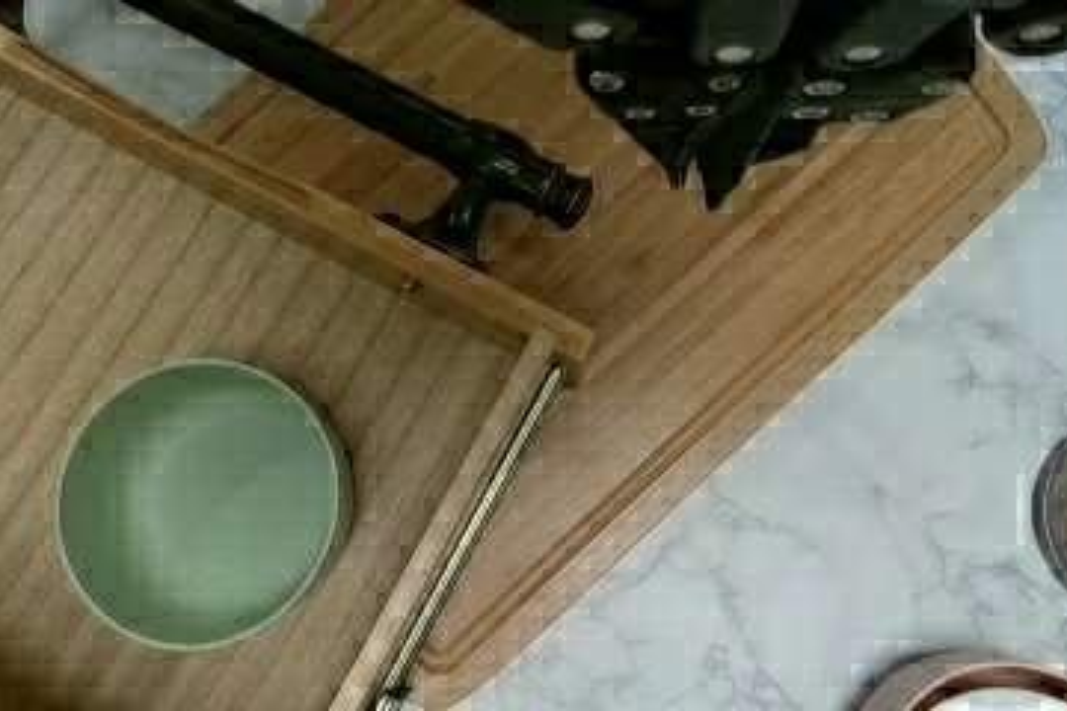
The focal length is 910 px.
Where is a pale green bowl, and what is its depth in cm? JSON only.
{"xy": [197, 496], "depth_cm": 40.9}
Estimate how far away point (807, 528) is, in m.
0.432
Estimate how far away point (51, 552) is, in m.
0.410
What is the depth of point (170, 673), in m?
0.403
